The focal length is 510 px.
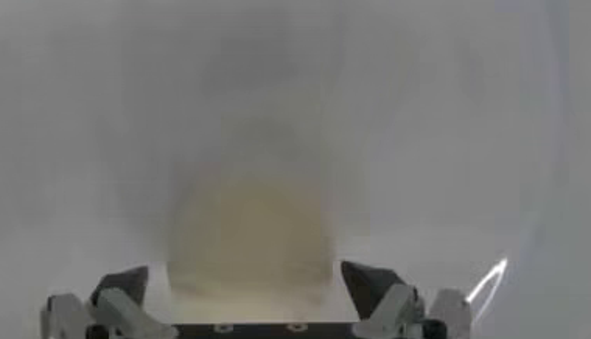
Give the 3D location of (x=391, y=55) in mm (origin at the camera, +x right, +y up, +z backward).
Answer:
(48, 58, -269)

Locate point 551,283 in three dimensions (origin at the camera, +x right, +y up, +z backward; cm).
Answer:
(15.0, -6.8, -32.9)

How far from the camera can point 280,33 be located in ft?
0.813

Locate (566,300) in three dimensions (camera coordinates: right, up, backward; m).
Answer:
(0.162, -0.079, -0.336)

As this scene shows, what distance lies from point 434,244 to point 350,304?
0.186 ft

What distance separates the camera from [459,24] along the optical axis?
27.3cm

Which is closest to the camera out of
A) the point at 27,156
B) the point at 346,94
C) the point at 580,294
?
the point at 27,156

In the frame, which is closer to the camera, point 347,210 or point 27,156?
point 27,156

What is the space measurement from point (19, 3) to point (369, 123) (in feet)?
0.569

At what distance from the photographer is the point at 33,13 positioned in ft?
0.661

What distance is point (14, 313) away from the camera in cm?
20.2

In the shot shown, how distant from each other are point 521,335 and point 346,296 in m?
0.123

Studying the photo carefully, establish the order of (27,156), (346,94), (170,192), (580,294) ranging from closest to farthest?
(27,156) < (170,192) < (346,94) < (580,294)

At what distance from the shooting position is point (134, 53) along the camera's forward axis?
0.730 ft

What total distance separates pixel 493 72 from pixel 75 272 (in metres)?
0.230

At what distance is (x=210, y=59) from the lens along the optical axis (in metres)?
0.237

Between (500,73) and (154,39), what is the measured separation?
177 millimetres

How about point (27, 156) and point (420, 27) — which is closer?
point (27, 156)

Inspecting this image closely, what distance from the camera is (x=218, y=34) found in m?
0.237

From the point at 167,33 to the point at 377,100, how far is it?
0.111m

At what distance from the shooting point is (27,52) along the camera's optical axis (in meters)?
0.202

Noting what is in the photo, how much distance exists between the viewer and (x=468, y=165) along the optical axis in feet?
0.944

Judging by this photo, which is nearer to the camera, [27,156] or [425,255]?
[27,156]
